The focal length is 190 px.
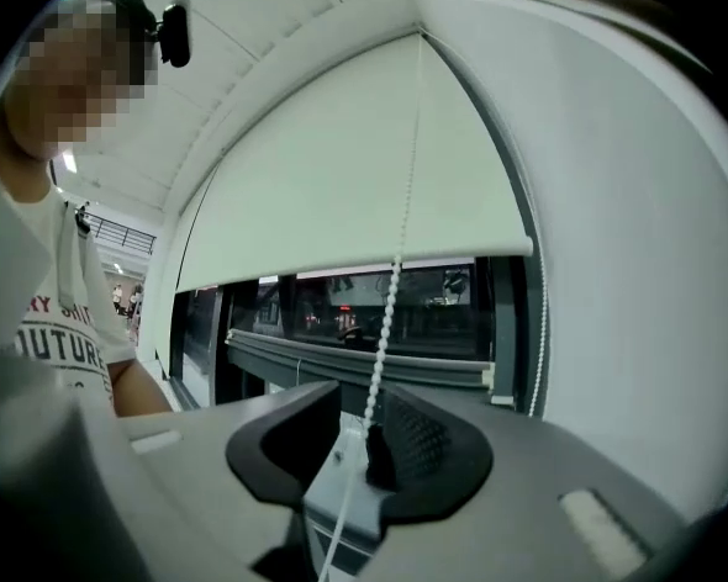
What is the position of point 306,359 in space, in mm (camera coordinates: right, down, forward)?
(-131, 157, 400)

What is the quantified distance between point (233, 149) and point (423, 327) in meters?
1.713

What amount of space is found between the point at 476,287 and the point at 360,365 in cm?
25.3

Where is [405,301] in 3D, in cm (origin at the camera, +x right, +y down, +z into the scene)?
(7.9, 2.0, 35.2)

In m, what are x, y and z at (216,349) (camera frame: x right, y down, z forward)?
(-0.551, 0.219, 0.571)

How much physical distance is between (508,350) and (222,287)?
0.838 meters

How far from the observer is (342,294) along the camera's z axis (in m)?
0.425

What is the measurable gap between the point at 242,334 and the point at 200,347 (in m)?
1.310

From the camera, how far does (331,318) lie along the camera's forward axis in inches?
16.68

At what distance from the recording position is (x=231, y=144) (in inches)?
42.61

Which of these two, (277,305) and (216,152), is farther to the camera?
(216,152)

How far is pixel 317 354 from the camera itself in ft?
1.289

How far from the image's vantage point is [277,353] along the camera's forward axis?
447 millimetres

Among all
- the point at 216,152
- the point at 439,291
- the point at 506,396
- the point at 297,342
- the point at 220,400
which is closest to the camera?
the point at 506,396

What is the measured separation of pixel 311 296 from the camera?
46.9 centimetres

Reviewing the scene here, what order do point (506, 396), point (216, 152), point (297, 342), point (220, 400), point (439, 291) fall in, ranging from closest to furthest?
point (506, 396)
point (439, 291)
point (297, 342)
point (220, 400)
point (216, 152)

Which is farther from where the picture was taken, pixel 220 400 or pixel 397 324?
pixel 220 400

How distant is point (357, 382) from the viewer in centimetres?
33.0

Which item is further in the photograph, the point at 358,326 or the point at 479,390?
the point at 358,326

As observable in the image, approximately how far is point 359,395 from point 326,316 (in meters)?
0.192

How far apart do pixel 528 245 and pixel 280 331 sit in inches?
22.40

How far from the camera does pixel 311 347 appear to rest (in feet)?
1.341

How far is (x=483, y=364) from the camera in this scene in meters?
0.247
